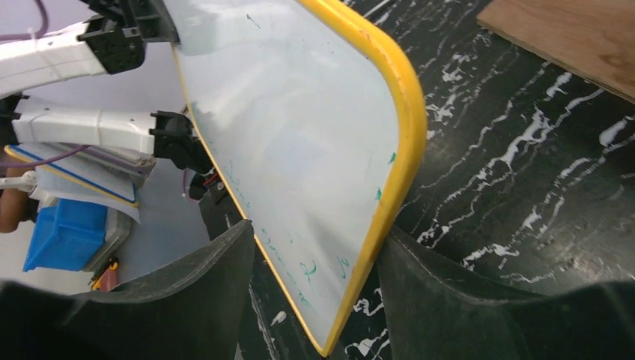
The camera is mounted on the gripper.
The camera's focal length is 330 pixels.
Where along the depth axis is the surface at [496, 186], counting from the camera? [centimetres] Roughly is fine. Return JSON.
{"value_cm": 33}
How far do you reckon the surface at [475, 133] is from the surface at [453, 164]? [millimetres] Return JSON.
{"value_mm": 43}
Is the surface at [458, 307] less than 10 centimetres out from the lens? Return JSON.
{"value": true}
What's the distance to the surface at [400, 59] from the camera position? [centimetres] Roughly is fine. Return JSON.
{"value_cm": 8}
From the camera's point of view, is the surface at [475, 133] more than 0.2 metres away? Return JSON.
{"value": true}
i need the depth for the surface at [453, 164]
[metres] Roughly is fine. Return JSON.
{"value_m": 0.37}
